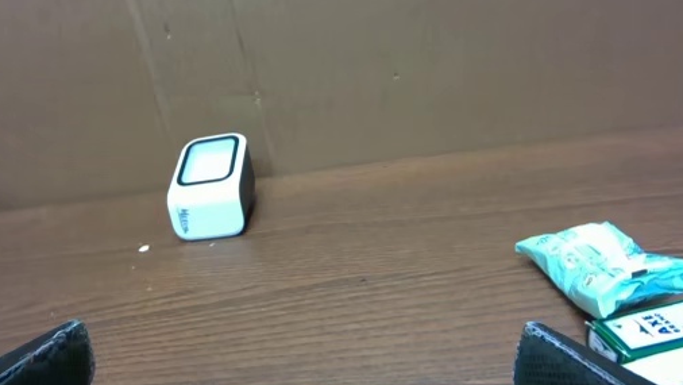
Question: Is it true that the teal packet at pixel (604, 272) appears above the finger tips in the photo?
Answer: yes

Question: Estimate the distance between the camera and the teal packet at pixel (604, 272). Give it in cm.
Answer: 29

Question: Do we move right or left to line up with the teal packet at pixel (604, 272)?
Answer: right

